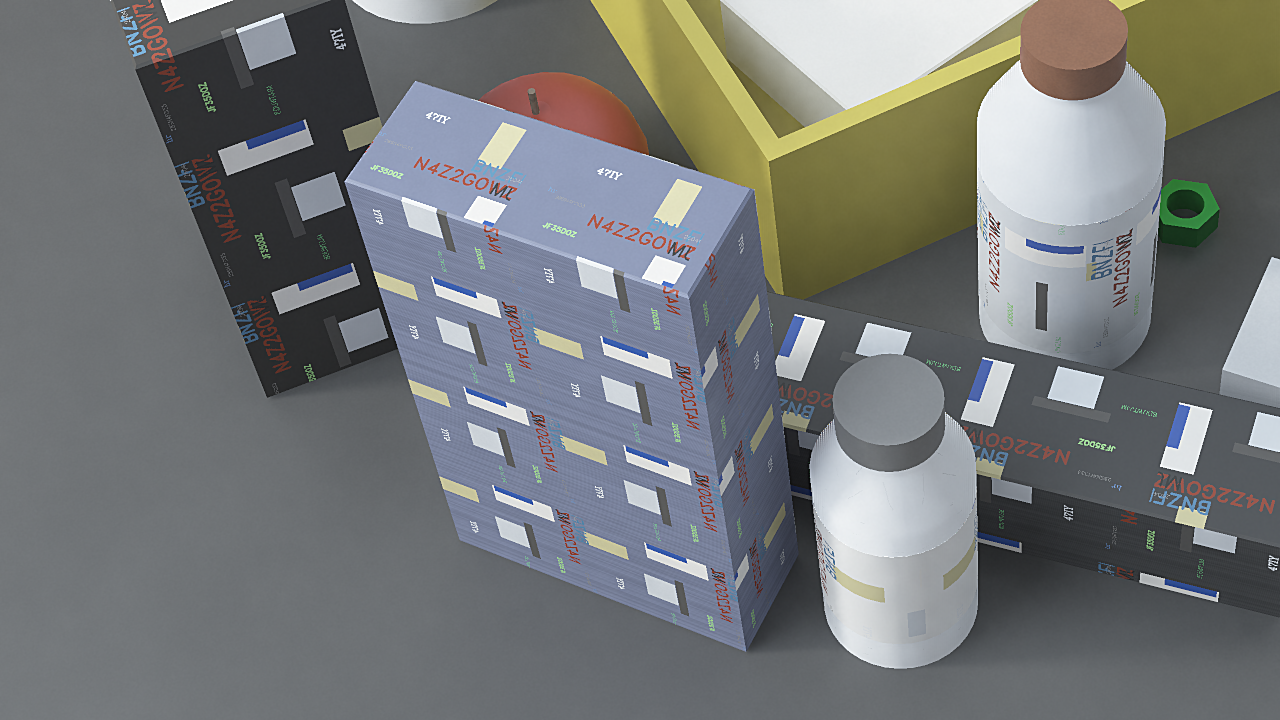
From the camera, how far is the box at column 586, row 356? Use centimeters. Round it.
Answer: 68 centimeters.
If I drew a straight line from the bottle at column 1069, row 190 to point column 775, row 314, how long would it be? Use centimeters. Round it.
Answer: 10 centimeters.
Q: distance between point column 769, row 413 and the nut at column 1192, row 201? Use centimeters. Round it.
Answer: 21 centimeters.
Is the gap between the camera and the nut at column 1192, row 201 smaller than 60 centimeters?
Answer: Nope.
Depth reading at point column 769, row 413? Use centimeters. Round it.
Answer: 73 centimeters.
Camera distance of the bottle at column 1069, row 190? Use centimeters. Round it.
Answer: 75 centimeters.
